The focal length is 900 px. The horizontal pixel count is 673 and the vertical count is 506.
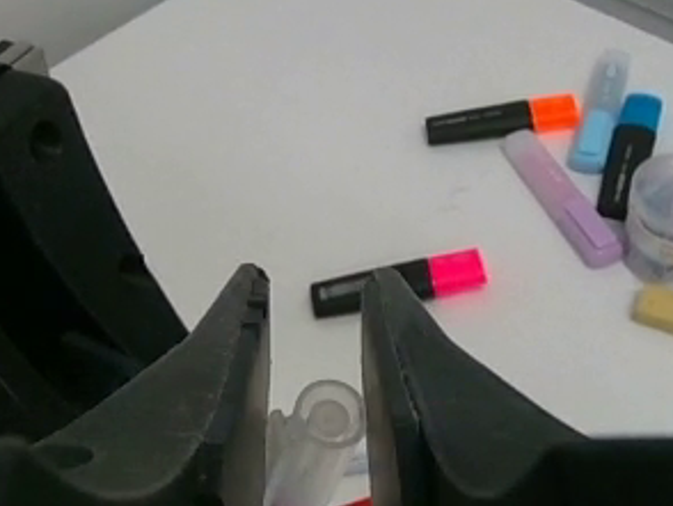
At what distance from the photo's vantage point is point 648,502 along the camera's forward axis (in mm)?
38

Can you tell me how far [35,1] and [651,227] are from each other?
58.2 cm

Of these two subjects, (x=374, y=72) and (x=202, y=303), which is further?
(x=374, y=72)

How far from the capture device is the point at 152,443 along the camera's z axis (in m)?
0.08

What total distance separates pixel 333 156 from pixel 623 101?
0.21 m

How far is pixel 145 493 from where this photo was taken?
0.212 feet

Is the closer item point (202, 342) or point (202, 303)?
point (202, 342)

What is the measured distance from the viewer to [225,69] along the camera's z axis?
0.71 meters

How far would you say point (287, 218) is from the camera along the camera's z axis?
0.60 meters

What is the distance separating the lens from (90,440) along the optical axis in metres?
0.08

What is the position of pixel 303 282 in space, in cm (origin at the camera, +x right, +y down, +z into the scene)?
(-2.1, 1.8, 57.1)

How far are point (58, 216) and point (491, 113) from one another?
19.68 inches

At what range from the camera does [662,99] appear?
0.64 m

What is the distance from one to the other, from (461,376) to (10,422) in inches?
3.49

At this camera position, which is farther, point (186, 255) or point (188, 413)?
point (186, 255)

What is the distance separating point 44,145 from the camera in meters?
0.16

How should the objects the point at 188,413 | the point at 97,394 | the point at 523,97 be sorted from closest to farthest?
the point at 188,413
the point at 97,394
the point at 523,97

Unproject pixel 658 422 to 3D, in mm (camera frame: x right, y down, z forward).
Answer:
(169, 88, 486)

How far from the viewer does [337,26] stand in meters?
0.73

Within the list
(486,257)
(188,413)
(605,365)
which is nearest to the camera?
(188,413)

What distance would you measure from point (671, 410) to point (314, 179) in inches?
10.71

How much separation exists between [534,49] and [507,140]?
0.359 ft

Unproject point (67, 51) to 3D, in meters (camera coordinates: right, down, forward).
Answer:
(-0.262, -0.196, 0.856)
